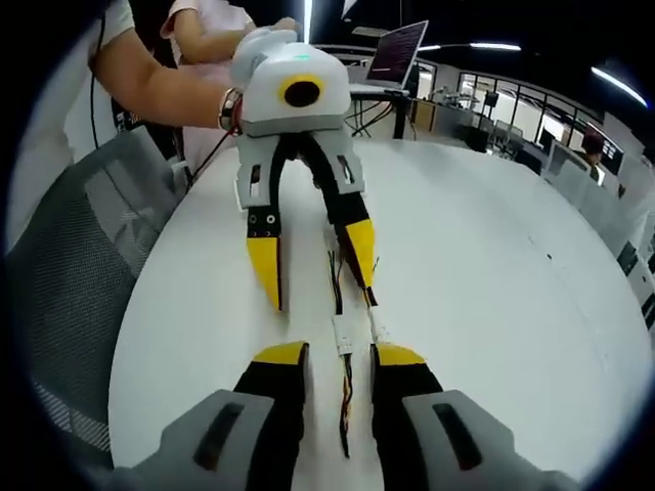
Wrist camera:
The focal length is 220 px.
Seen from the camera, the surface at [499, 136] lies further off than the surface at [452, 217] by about 279.8 cm.
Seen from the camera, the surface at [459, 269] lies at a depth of 20.6 cm.
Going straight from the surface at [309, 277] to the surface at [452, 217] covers 22.2 cm.
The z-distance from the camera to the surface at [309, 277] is 19.7 cm.
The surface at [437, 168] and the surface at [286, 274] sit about 40.5 cm from each other.
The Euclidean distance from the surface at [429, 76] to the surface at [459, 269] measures 541.1 cm.
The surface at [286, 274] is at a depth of 19.9 cm.
